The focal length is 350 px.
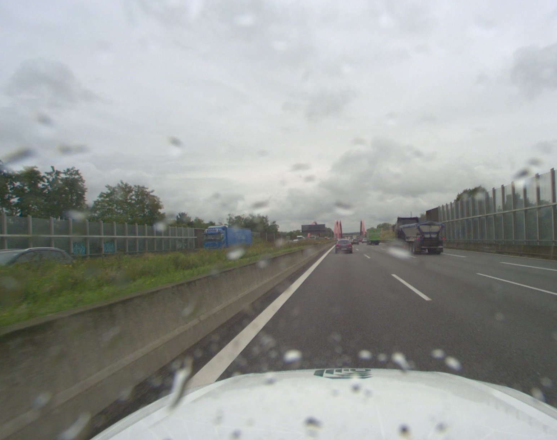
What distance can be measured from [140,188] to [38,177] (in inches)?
578

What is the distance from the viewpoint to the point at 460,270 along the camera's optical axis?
14236mm

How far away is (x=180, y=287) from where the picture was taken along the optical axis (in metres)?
5.40

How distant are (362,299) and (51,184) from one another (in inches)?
2365

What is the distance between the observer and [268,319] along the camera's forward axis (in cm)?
666

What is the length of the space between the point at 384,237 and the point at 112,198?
5195cm

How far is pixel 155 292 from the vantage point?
15.6ft

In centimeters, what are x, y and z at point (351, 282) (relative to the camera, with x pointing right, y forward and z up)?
(258, 1163, -212)

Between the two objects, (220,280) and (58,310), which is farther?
(220,280)

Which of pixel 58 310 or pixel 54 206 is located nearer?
pixel 58 310

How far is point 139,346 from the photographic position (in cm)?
420

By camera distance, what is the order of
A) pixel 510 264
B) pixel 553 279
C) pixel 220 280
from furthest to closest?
pixel 510 264, pixel 553 279, pixel 220 280

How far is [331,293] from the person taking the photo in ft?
31.1

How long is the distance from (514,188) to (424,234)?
9910 mm

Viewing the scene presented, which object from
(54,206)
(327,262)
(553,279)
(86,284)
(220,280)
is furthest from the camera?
(54,206)

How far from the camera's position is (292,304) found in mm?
8051

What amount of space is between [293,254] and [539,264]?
1294 centimetres

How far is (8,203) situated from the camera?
55489mm

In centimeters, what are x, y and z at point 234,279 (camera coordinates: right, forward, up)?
(-89, 786, -131)

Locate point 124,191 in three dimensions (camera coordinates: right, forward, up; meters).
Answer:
(-23.91, 61.60, 4.27)

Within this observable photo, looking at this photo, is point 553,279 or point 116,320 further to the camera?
point 553,279

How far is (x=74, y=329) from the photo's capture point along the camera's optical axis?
3364 mm

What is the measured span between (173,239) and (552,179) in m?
46.0
